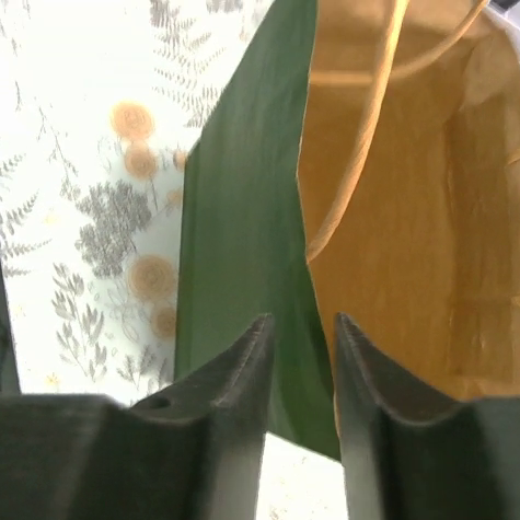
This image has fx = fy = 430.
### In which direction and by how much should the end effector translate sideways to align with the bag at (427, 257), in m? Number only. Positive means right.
+0.085

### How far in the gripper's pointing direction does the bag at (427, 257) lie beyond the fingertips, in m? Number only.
0.116

